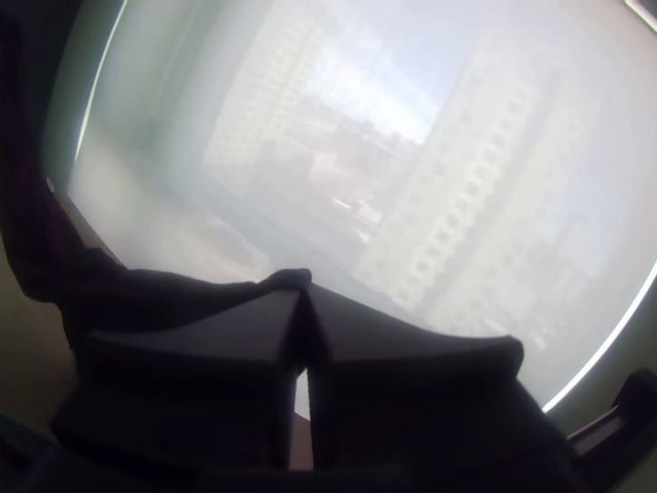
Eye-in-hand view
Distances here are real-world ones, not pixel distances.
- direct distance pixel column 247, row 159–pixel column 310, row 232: 23.8 centimeters
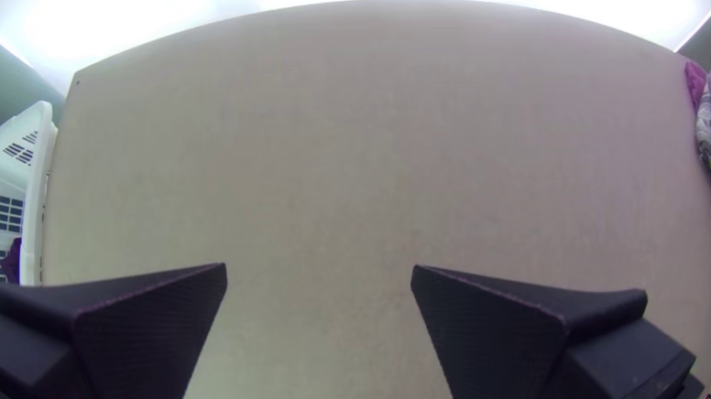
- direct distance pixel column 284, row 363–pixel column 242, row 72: 27.9 centimeters
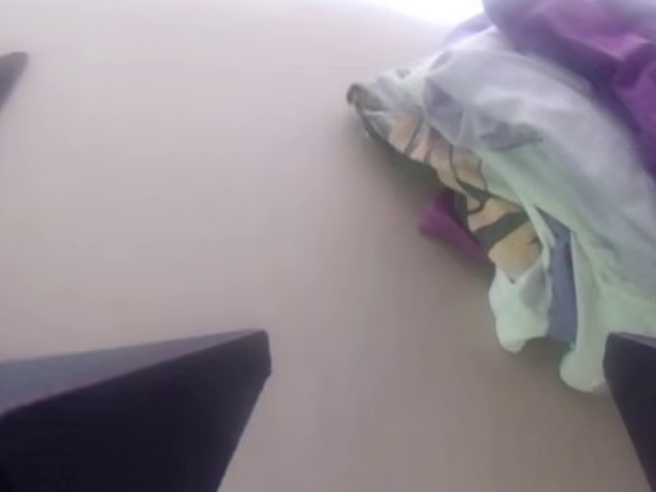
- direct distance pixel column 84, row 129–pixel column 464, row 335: 31.6 centimeters
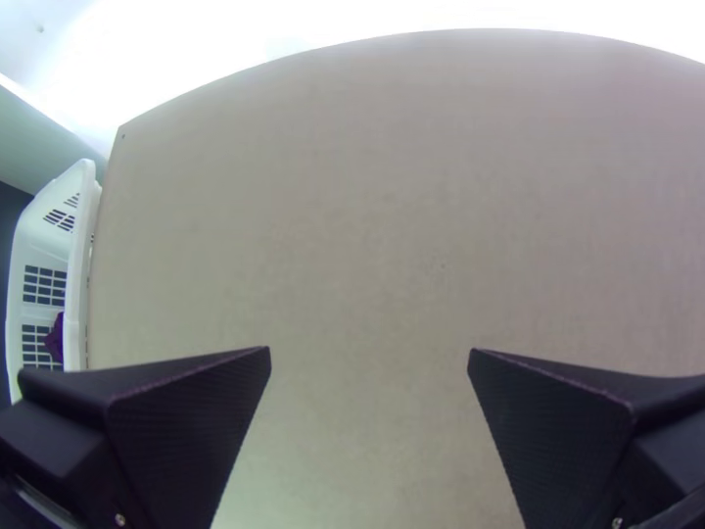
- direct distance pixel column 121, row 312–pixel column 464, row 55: 44.1 centimeters
